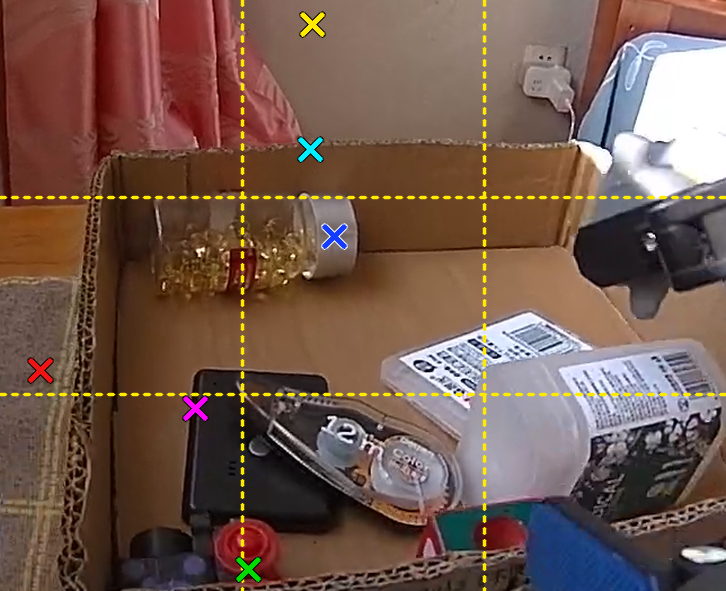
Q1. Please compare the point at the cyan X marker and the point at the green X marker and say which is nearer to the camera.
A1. the point at the green X marker

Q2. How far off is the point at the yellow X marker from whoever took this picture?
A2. 1.394 m

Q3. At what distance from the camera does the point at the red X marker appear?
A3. 0.341 m

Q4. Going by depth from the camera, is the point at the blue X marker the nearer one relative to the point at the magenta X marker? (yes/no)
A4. no

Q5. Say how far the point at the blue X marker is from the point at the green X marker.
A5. 0.182 m

